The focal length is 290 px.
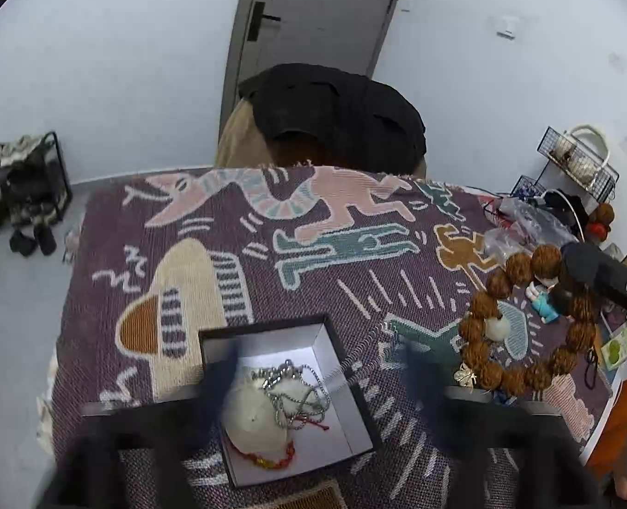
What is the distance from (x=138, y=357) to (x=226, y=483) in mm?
134

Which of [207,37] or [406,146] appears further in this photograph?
[207,37]

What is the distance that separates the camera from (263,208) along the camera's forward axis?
39.9 cm

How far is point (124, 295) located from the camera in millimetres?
248

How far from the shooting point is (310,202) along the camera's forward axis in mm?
433

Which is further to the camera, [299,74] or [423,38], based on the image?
[423,38]

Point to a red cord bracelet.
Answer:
(267, 462)

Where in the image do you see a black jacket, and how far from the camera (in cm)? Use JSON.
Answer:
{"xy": [336, 113], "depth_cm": 60.3}

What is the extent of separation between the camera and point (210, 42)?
1.090 meters

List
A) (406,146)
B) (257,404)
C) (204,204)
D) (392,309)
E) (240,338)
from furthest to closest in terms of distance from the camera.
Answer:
(406,146), (204,204), (392,309), (240,338), (257,404)

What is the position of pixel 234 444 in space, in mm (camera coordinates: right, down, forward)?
(-58, 137, 168)

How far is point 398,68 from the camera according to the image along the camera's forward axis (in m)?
1.303

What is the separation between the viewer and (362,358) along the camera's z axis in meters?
0.266

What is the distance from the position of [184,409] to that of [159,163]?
1.769 metres

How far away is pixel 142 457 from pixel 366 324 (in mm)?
255

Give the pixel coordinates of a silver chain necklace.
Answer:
(320, 389)

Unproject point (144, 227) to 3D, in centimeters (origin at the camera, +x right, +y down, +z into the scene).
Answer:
(-21.8, -3.6, 32.1)

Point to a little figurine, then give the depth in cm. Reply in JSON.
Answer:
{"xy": [544, 302], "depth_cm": 36.6}

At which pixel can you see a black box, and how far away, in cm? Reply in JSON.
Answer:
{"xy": [318, 339], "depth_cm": 24.2}

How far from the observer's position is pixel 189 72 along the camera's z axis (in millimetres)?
1171

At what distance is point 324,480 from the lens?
6.85 inches

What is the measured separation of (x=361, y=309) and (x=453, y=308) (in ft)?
0.447
